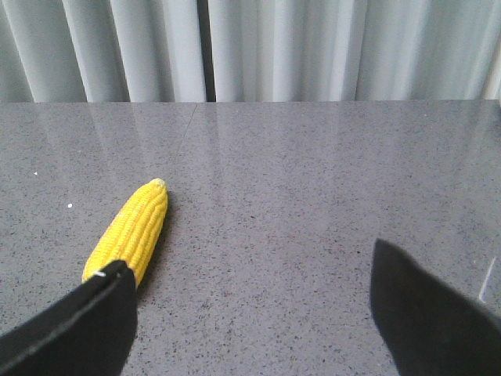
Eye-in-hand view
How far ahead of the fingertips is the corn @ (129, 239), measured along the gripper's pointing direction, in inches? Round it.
Still 9 inches.
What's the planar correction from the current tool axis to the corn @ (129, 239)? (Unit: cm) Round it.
The gripper should go 12 centimeters to the left and 11 centimeters down.
